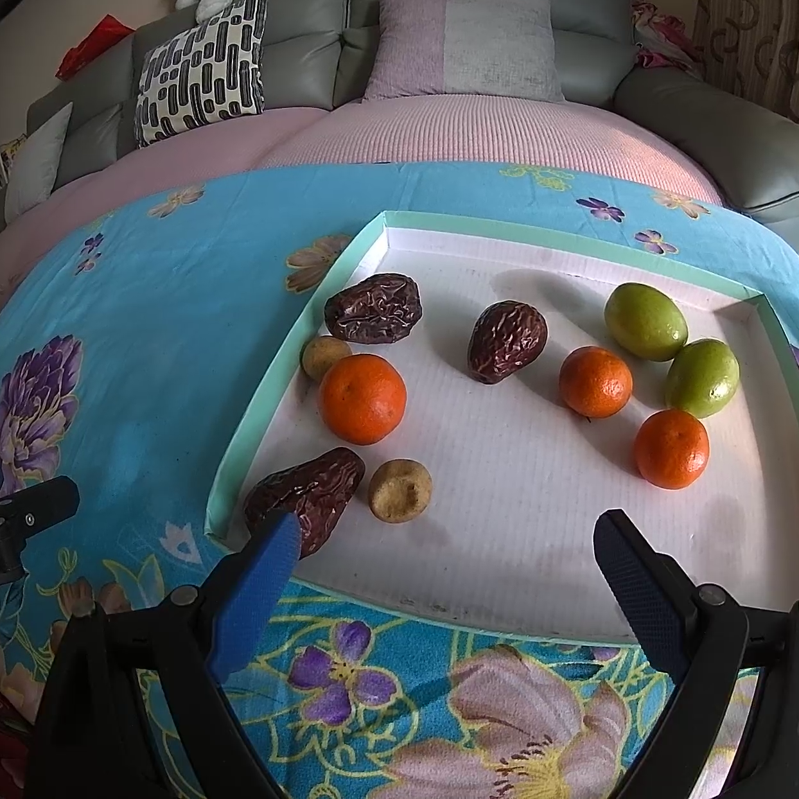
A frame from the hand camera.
Question: To get the blue floral cloth at (116, 374) more centred, should the arm rotate the camera a bit right?
Answer: No

Question: Moving the blue floral cloth at (116, 374) away from the photo's centre by pulling: which side is the puller on, left or right?
Answer: Left

